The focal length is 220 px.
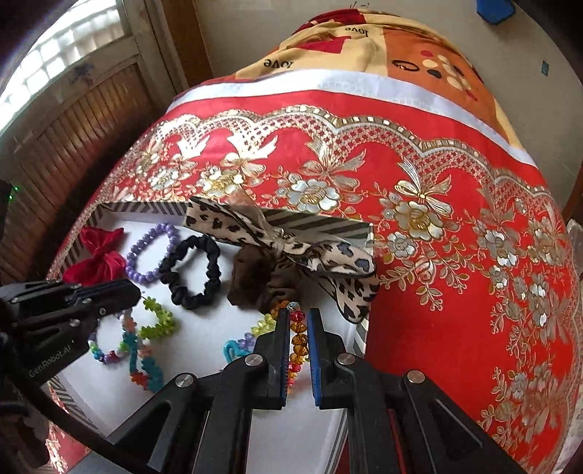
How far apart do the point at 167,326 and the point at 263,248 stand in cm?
10.2

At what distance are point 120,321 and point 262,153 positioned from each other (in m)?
0.245

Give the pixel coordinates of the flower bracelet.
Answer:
(146,342)

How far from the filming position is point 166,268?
17.2 centimetres

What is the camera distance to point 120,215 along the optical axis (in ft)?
0.723

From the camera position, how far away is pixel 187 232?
20.3 cm

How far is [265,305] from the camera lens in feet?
0.484

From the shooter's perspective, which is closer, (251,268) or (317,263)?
(317,263)

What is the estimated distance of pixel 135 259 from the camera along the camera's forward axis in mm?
196

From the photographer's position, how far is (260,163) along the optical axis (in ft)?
0.818

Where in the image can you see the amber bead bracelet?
(297, 342)

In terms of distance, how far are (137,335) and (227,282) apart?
96mm

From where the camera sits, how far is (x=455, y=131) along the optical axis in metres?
0.199

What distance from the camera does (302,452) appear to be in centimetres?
10.6

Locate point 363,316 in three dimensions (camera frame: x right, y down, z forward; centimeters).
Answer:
(3.8, 3.1, 11.4)

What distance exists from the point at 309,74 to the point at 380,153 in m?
0.172

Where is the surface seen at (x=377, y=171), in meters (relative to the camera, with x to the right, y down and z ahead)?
(0.092, -0.096, 0.220)

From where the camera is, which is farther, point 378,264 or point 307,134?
point 307,134

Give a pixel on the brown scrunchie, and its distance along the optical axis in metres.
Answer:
(262, 284), 0.145 metres

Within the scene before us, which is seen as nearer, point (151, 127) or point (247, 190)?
point (247, 190)
